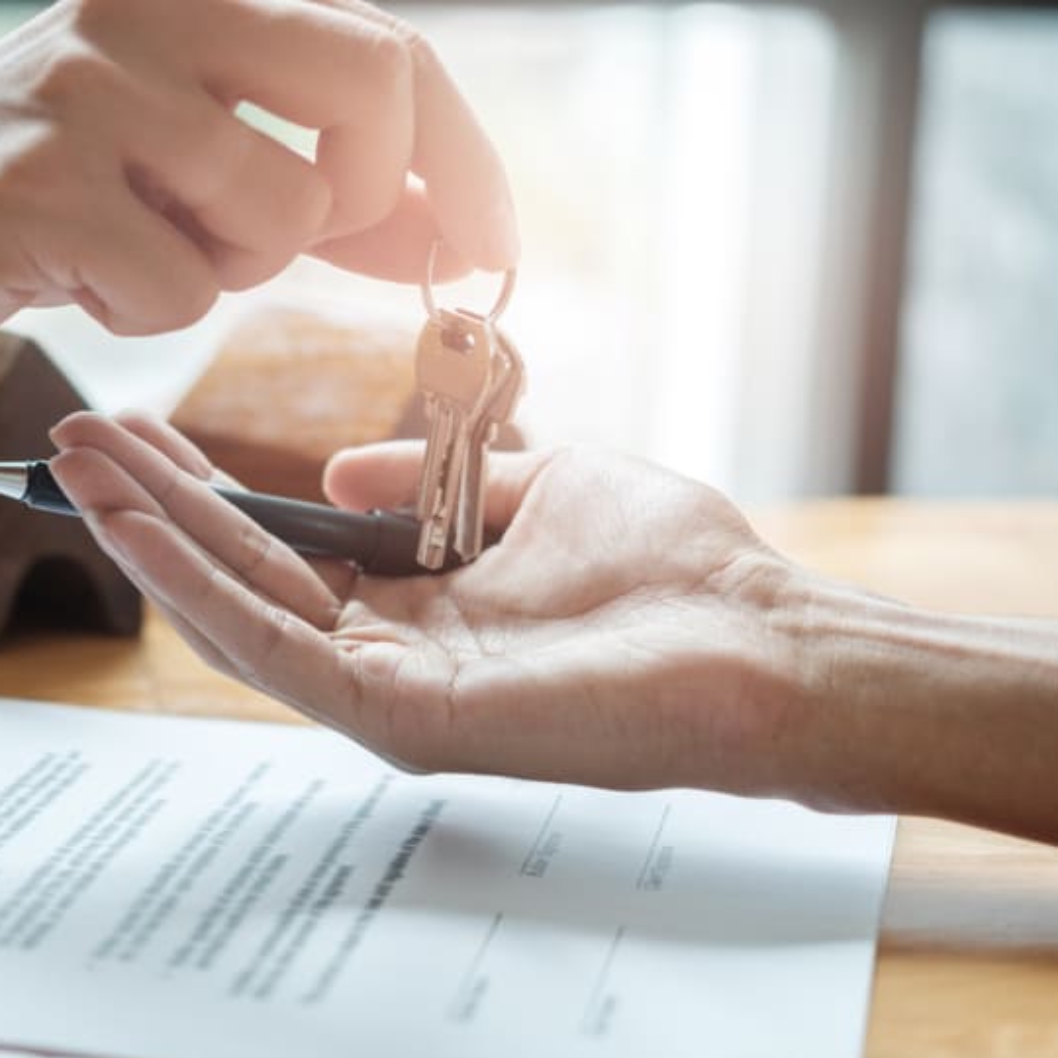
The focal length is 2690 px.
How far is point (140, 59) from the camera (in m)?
0.610
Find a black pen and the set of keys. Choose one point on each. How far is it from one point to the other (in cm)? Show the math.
Black pen: at (271, 512), depth ≈ 66.0 cm
Set of keys: at (461, 420), depth ≈ 65.4 cm
Difference in the image plane ≈ 5.1 cm
Depth difference = 66.0 − 65.4 = 0.6 cm
Straight-line distance = √(difference in the image plane² + depth difference²) = √(5.1² + 0.6²) = 5.1 cm
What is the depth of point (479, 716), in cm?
57.7
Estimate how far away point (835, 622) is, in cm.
58.7
